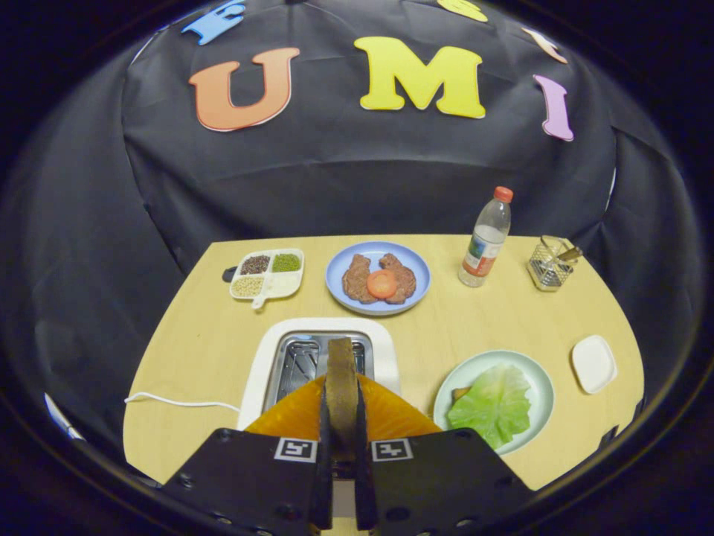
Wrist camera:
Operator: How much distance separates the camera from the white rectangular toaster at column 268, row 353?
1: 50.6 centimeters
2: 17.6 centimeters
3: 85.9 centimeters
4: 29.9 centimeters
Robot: 2
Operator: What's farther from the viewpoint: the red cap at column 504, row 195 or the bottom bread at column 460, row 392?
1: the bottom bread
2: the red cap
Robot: 2
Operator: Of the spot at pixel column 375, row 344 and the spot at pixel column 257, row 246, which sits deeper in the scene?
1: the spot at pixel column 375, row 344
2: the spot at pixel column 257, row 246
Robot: 2
